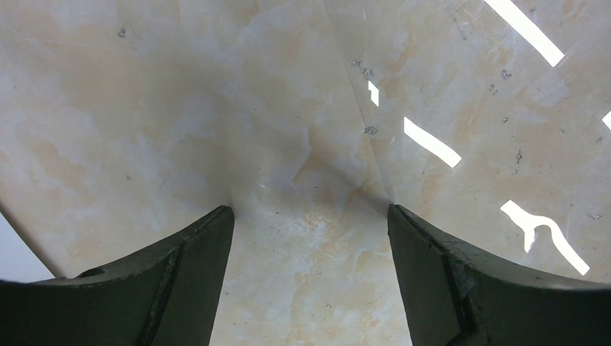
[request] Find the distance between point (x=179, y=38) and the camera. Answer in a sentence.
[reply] From the lens, point (x=179, y=38) is about 12.4 cm away.
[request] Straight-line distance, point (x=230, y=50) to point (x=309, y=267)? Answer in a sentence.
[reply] The actual distance between point (x=230, y=50) and point (x=309, y=267) is close to 11.2 cm.
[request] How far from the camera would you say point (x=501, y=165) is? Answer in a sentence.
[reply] Along the camera's viewing axis, point (x=501, y=165) is 14.1 cm out.
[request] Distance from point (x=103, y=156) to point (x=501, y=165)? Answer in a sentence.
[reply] The actual distance between point (x=501, y=165) and point (x=103, y=156) is close to 18.5 cm.
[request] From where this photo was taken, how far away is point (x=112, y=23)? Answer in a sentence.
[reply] The camera sees point (x=112, y=23) at a depth of 12.2 cm.
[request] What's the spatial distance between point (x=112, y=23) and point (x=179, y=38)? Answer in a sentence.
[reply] The segment joining point (x=112, y=23) and point (x=179, y=38) has a length of 2.7 cm.
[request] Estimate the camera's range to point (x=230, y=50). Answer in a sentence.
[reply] From where the picture was taken, point (x=230, y=50) is about 12.5 cm away.
